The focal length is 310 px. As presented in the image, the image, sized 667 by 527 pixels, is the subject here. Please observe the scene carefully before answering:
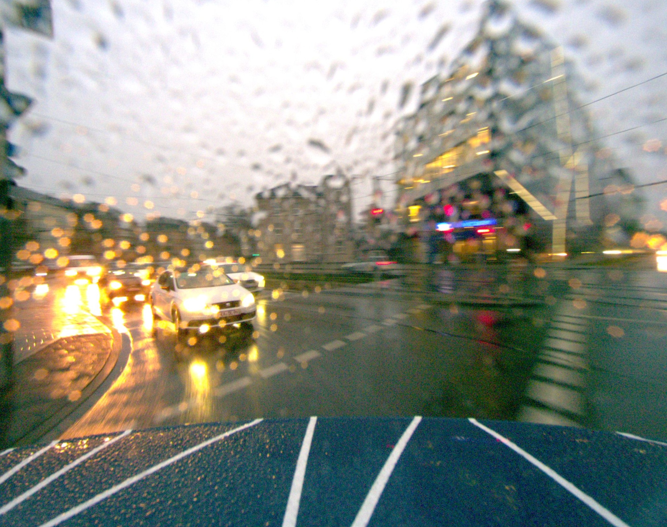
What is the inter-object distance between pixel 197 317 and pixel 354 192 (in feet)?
169

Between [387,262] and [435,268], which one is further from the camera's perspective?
[435,268]

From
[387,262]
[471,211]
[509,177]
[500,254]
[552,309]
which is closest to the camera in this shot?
[552,309]

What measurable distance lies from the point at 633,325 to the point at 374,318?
5.21m

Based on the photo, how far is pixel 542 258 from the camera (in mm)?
34554

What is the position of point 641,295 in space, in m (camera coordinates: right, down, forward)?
(10.20, 1.07, 11.02)

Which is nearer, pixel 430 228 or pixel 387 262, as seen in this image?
pixel 387 262

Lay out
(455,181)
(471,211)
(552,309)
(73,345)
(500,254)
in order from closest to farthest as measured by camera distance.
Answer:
(73,345), (552,309), (455,181), (500,254), (471,211)

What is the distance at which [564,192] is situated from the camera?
41.5 meters

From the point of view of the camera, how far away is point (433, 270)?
26.6 metres

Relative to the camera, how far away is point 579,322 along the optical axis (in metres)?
6.96

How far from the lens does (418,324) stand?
23.8 ft

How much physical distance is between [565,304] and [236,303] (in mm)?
9042

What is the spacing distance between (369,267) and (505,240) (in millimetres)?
23362

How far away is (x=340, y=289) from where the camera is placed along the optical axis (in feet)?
47.3

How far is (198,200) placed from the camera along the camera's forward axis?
2118 centimetres

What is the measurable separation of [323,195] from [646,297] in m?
48.5

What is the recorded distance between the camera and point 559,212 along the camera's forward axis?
39086 mm

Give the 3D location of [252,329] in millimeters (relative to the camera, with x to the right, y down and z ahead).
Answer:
(-1998, 1601, 7395)

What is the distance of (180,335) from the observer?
6.18 metres

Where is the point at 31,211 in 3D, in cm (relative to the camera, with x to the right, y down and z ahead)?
(-6790, -1168, 6472)

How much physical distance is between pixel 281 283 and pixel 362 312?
9.63 m

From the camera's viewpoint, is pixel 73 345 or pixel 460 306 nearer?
pixel 73 345
